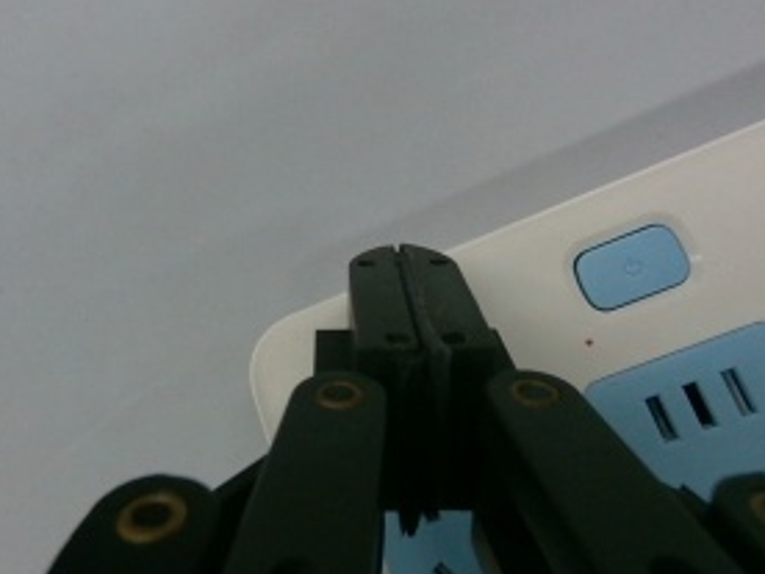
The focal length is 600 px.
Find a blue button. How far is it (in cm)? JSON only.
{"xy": [636, 264], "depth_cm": 10.5}
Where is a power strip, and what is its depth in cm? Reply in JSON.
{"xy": [744, 256], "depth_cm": 10.1}
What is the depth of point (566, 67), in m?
0.145
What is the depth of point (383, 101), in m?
0.155
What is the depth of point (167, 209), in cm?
16.4
